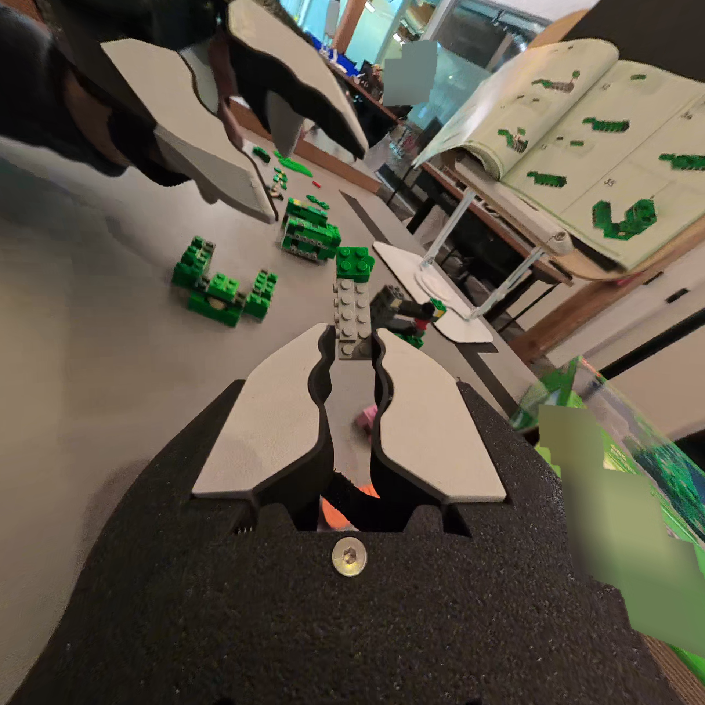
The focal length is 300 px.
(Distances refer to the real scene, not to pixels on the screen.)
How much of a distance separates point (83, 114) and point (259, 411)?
0.687ft

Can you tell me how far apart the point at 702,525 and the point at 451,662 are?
335 mm

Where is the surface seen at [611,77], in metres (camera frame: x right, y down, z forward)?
(0.302, -0.320, 0.344)

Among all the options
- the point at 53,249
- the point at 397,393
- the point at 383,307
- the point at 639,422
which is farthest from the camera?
the point at 639,422

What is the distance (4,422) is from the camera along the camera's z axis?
11.5cm

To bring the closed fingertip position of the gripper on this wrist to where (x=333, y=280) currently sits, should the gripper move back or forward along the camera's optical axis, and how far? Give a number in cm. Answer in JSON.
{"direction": "forward", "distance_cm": 19.7}

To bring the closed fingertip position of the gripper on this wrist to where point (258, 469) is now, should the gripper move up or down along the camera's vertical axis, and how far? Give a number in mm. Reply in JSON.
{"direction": "down", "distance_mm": 36}

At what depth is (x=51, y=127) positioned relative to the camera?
0.568 feet

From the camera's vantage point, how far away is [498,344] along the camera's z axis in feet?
1.661

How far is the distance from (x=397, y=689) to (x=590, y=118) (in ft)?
1.711

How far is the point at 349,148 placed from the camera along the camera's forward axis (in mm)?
160

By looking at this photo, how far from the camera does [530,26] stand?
11.655ft

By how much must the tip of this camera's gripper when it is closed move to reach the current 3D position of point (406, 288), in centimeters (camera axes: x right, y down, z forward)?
(8.0, -8.5, 29.2)

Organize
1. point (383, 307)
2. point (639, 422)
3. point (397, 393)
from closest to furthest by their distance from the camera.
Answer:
1. point (397, 393)
2. point (383, 307)
3. point (639, 422)

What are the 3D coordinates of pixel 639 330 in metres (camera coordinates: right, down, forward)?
(2.721, -0.211, 2.808)

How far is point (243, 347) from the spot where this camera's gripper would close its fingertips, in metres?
0.096

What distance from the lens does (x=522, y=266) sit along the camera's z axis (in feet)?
1.315

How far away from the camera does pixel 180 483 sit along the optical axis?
0.064 m

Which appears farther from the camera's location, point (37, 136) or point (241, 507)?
point (37, 136)

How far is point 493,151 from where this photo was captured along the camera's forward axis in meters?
0.347

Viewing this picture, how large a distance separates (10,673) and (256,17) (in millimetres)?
265

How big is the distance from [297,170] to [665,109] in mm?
489

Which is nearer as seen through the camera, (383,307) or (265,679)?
(265,679)

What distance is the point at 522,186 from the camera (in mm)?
373

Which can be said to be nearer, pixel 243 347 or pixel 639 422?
pixel 243 347

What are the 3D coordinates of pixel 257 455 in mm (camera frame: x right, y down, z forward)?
(-23, 25, 71)

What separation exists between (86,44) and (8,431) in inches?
6.15
